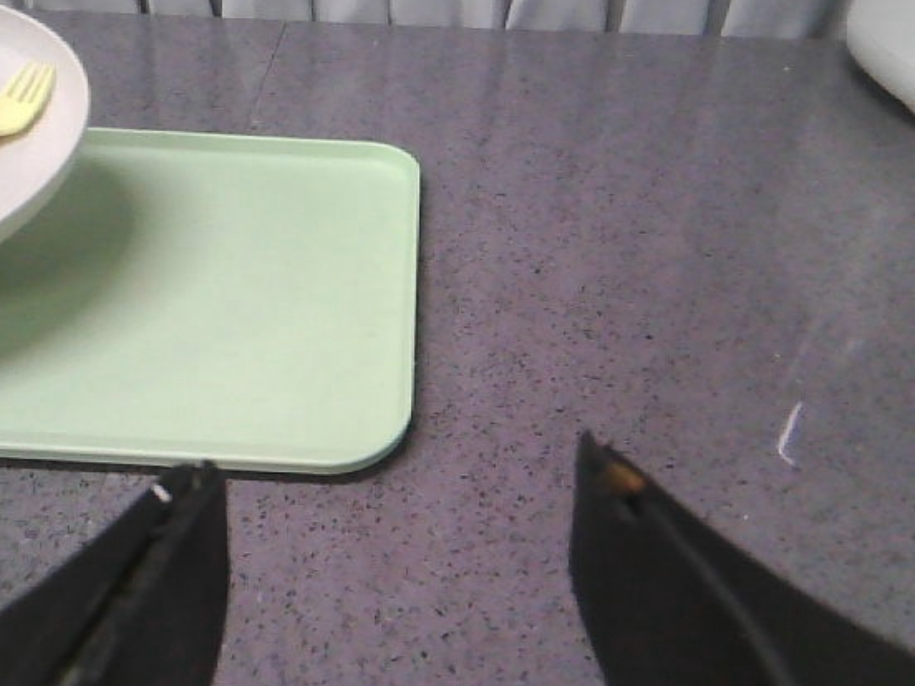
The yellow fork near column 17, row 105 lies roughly 14.9 inches from the fingertips.
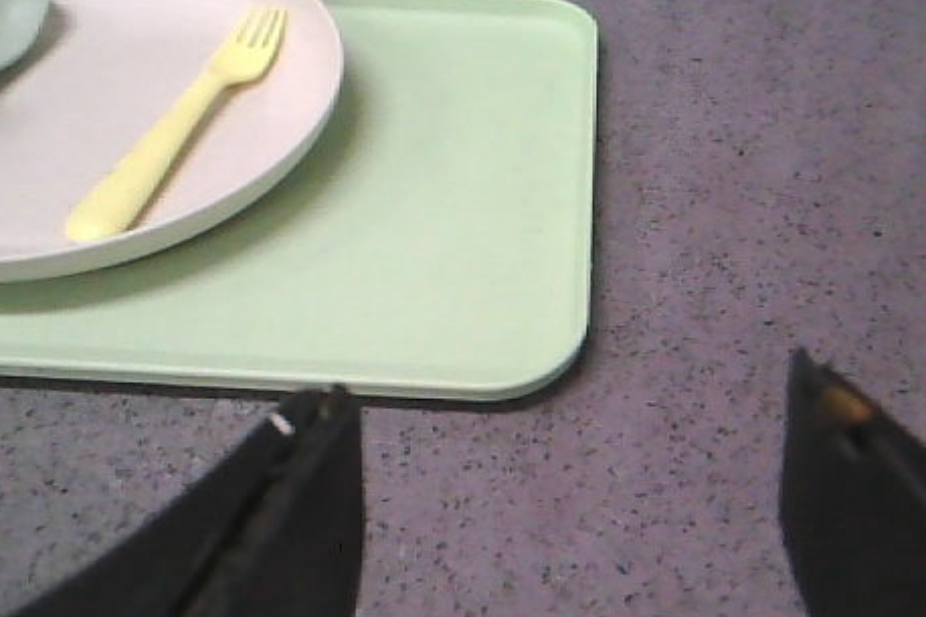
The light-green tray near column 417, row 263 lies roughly 10.4 inches from the fingertips.
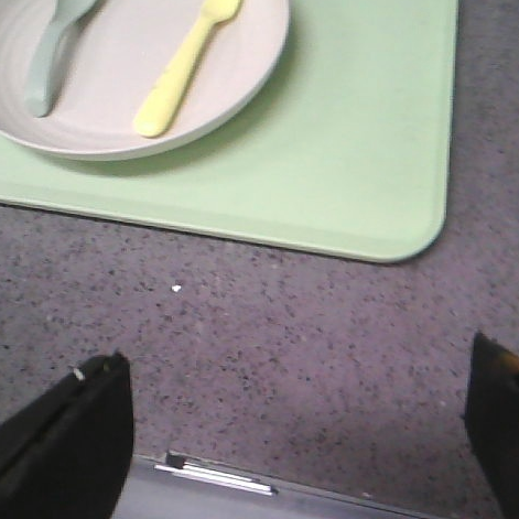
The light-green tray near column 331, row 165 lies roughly 9.1 inches from the fingertips.
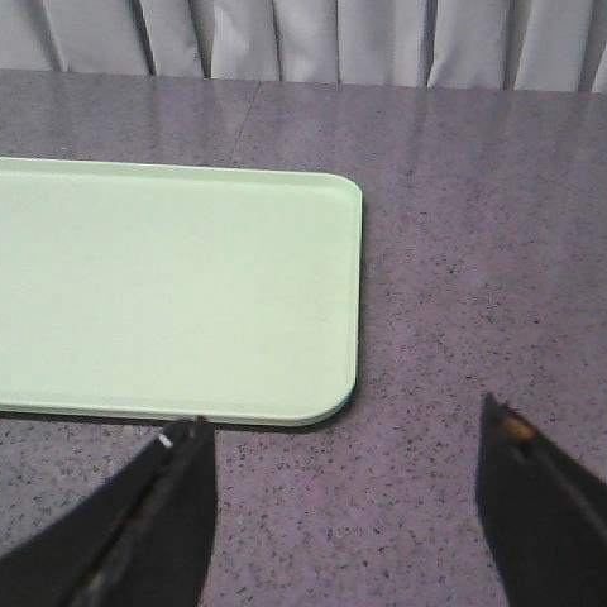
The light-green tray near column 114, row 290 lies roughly 13.0 inches from the fingertips.
